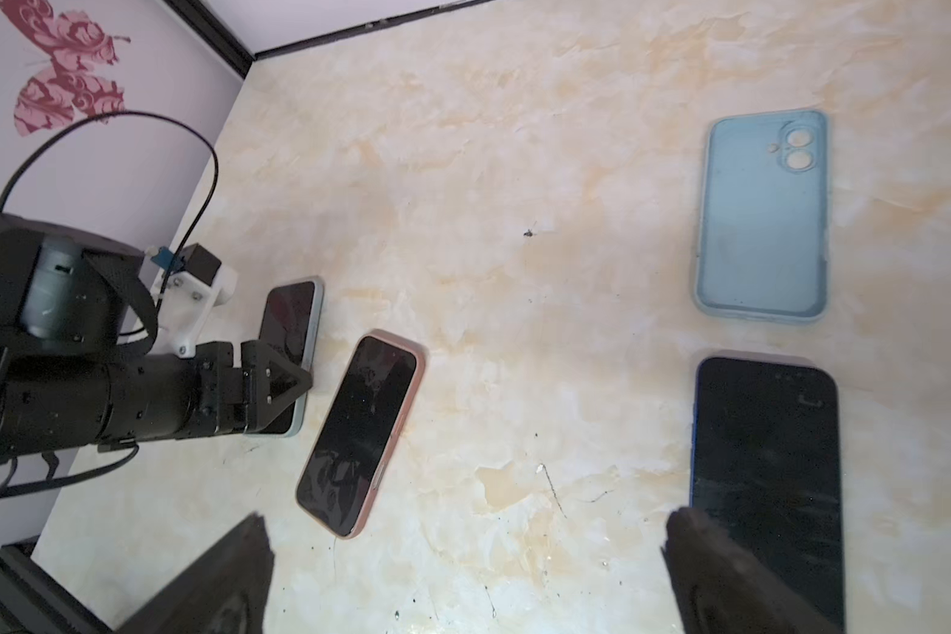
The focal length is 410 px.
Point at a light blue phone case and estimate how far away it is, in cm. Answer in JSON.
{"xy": [761, 261], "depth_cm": 28.0}
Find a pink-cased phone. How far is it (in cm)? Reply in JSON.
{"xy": [409, 346], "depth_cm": 36.9}
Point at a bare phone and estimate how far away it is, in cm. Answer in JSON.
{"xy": [291, 301], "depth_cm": 43.4}
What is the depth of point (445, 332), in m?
0.360
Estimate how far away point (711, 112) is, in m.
0.331
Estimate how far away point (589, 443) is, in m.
0.284
